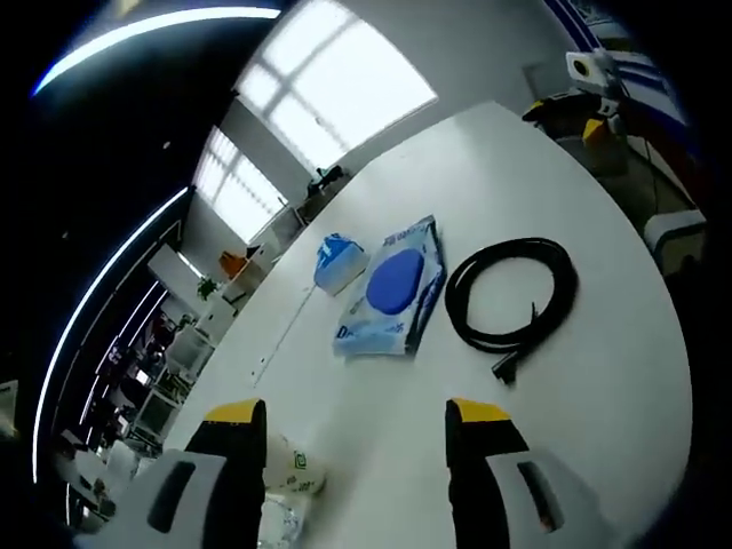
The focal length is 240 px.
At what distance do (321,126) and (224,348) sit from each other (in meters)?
2.427

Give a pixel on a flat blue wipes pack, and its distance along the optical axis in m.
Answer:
(392, 292), 0.304 m

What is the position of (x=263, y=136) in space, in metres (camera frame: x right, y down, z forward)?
(-1.226, -1.938, 2.420)

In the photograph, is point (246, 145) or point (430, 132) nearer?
point (430, 132)

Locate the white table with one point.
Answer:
(595, 378)

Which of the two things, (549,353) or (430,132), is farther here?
(430,132)

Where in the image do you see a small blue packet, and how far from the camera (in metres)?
(339, 261), 0.426 metres

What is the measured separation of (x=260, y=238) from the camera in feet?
11.958

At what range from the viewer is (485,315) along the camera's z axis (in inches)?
7.96

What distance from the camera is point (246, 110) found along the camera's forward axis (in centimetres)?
215.5

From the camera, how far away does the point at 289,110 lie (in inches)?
82.15

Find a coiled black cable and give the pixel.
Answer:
[509, 300]

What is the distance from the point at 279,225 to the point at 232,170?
153.4cm

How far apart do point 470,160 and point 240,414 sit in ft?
2.104

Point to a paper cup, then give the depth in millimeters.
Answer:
[292,472], 152 millimeters

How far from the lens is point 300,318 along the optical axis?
481 millimetres

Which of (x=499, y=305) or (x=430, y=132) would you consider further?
(x=430, y=132)

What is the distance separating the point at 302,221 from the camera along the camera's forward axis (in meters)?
2.756

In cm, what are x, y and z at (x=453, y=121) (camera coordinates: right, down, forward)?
(55.7, -101.0, 111.0)

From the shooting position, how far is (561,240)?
0.185 m

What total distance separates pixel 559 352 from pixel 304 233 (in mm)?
1250

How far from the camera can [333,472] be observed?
0.180 m
